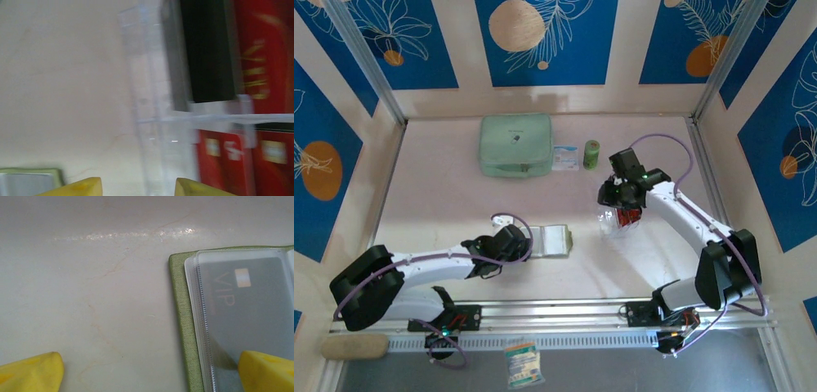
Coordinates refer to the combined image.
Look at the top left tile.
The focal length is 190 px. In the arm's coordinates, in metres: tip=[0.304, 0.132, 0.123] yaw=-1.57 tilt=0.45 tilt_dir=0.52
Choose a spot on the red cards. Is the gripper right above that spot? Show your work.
Red cards: at (264, 162)
Where the gripper would land: (162, 143)
Error right in the picture ≈ 0.062 m
Error up in the picture ≈ 0.011 m (as if seen from straight overhead; perspective puts the point's pixel below the landing spot)
Picture right, in the arm's axes = (cos(yaw), sin(yaw)) = (cos(-1.57), sin(-1.57)) = (0.001, -1.000)
Picture up, in the arm's axes = (-sin(yaw), cos(yaw)) = (1.000, 0.001)
Move = error right * picture right + error up * picture up = 0.062 * (0.001, -1.000) + 0.011 * (1.000, 0.001) = (0.011, -0.062) m
Target = tip + move = (0.304, 0.132) + (0.011, -0.062) = (0.315, 0.070) m
Length of the move = sqrt(0.011^2 + (-0.062)^2) = 0.063 m
Lined up (within 0.02 m)? 0.063 >= 0.02, so no
